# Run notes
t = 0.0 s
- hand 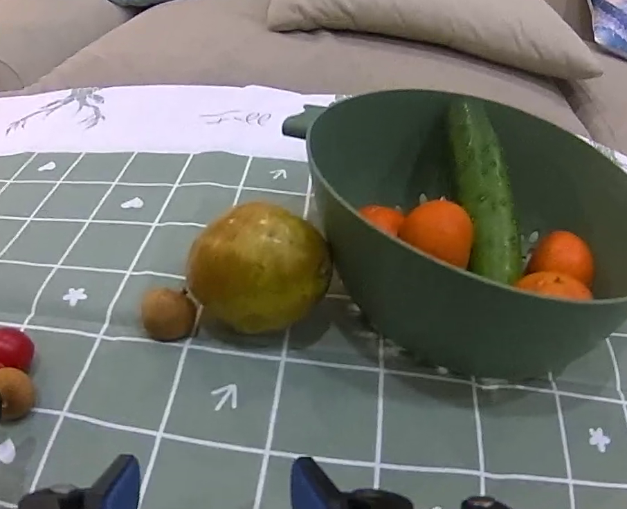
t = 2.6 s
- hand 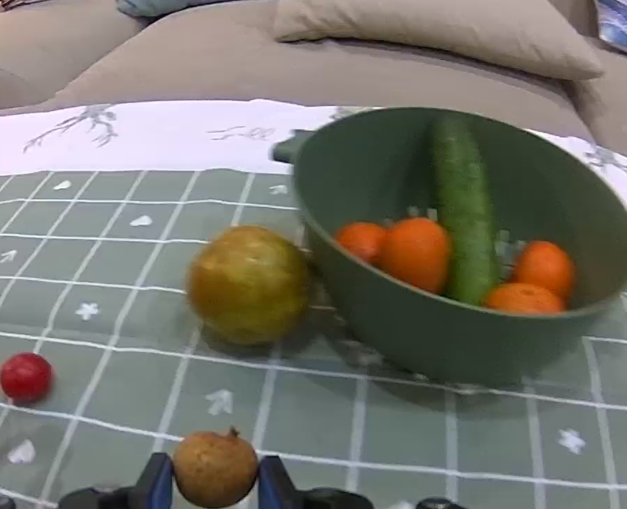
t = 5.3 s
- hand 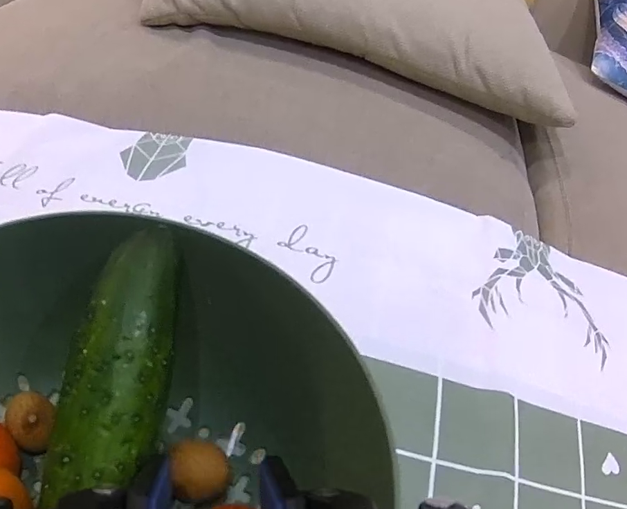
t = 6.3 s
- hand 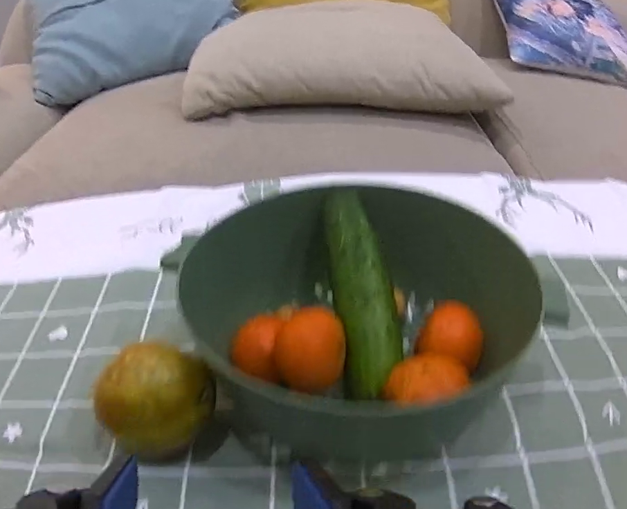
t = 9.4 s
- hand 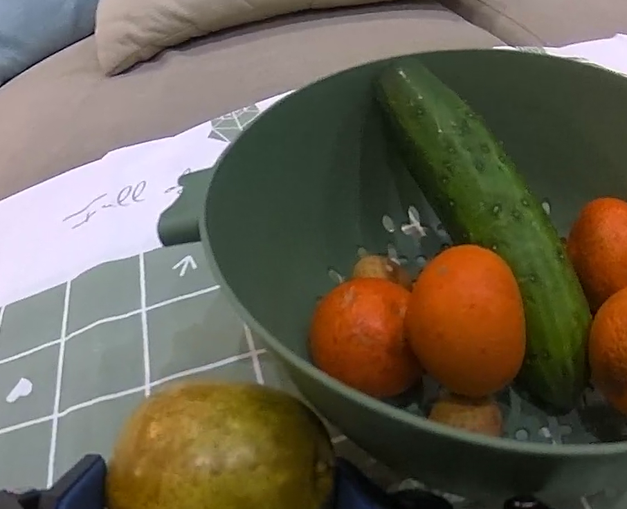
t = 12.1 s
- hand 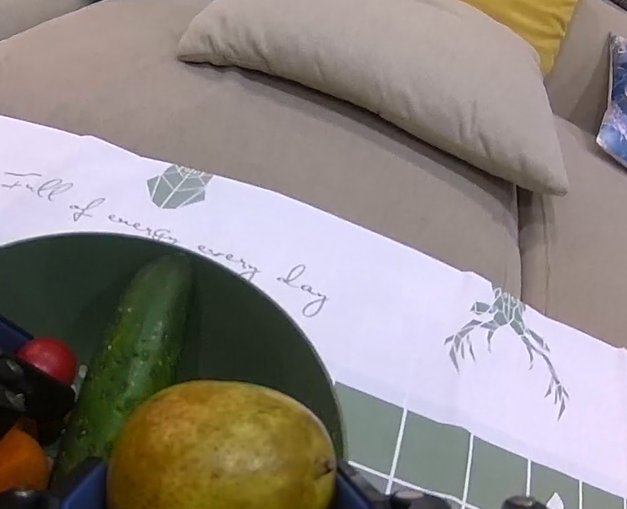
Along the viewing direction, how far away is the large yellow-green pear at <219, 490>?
0.101 m
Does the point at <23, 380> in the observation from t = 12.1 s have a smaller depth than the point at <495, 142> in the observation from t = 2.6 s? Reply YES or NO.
YES
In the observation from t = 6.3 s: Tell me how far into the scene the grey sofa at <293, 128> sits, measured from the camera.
0.665 m
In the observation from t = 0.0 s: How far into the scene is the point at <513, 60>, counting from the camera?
0.634 m
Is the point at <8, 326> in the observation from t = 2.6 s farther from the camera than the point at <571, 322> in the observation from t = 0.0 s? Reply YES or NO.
YES
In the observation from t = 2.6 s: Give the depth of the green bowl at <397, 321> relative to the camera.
0.229 m
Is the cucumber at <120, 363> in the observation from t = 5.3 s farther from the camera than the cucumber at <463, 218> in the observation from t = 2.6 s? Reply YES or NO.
NO
